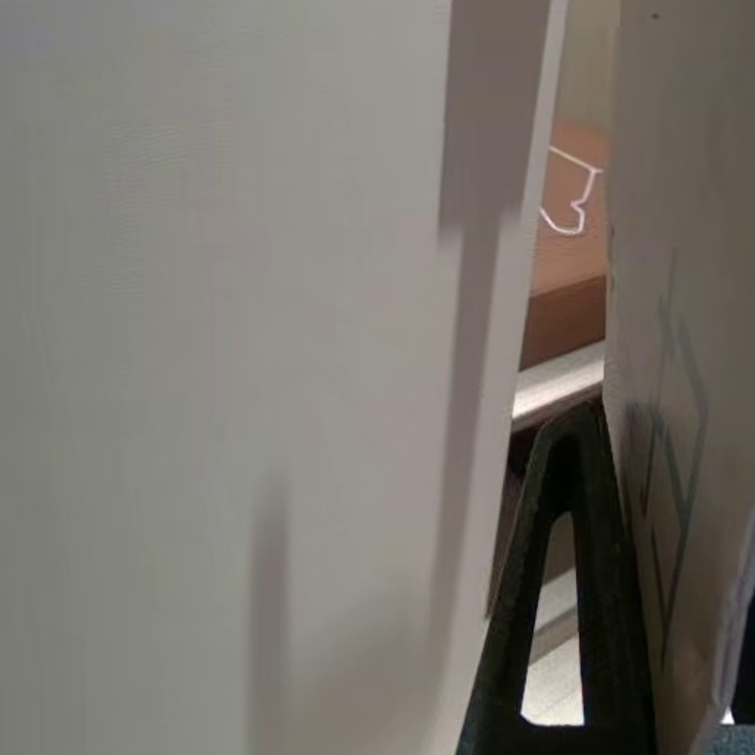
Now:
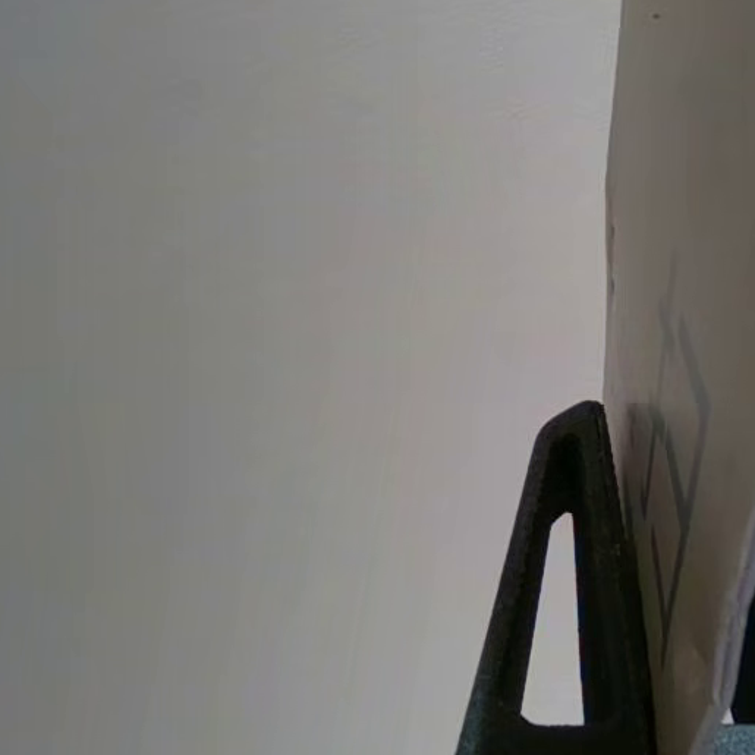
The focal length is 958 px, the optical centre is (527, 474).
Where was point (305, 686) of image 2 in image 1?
[33, 199]
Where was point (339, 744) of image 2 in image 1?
[72, 280]
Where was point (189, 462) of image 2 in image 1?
out of view
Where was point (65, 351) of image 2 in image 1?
out of view
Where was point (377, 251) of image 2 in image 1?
out of view
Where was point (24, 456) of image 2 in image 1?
out of view
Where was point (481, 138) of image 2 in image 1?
out of view
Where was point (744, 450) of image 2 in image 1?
on the gripper
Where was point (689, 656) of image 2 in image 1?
on the gripper
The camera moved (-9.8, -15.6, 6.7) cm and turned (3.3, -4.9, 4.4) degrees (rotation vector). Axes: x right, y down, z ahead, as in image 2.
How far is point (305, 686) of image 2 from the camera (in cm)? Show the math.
Match in image 1: (33, 199)
Lens distortion: small
Corrected for the turn = (33, 199) rotated by (-3.3, 4.9, -4.4) degrees = (122, 301)
Shift in y = 301 - 686 = -385 px
Pixels from centre = 301 - 474 = -173 px
Depth = (focal length · move down - pixels from centre · move ahead) / shift = (958 · (-15.6) - (-173) · 6.7) / (-385) = (-14944.8 - (-1159.1)) / (-385) = -13785.7 / (-385) = 35.8 cm
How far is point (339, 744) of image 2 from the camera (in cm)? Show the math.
Match in image 1: (72, 280)
Lens distortion: small
Corrected for the turn = (72, 280) rotated by (-3.3, 4.9, -4.4) degrees = (161, 373)
Shift in y = 373 - 744 = -371 px
Pixels from centre = 373 - 474 = -101 px
Depth = (focal length · move down - pixels from centre · move ahead) / shift = (958 · (-15.6) - (-101) · 6.7) / (-371) = (-14944.8 - (-676.7)) / (-371) = -14268.1 / (-371) = 38.5 cm
